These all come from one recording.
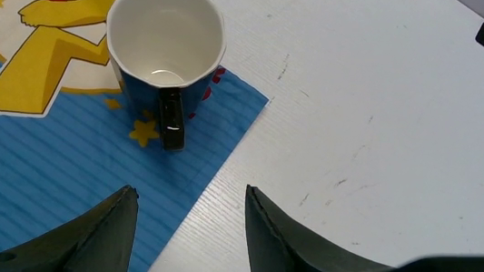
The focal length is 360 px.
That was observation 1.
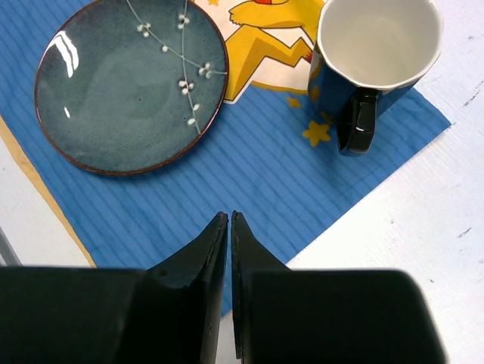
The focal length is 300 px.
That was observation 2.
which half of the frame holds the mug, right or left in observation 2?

Right

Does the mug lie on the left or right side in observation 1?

Left

